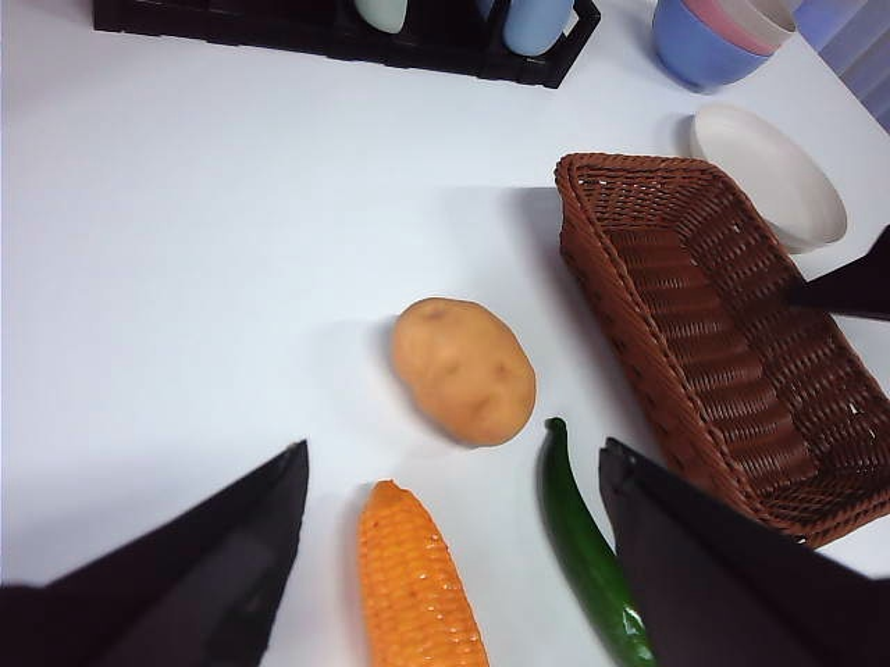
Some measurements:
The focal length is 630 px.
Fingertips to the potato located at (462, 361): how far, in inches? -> 7.6
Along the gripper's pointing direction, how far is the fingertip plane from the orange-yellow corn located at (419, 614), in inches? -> 3.5
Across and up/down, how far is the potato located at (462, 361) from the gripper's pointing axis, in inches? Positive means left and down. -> [-0.1, 2.2]
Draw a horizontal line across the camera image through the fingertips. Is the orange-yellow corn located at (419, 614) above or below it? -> below
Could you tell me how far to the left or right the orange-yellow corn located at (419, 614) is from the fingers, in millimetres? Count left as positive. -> 15
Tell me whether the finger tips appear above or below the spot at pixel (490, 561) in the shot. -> above
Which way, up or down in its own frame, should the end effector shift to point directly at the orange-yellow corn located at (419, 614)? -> down
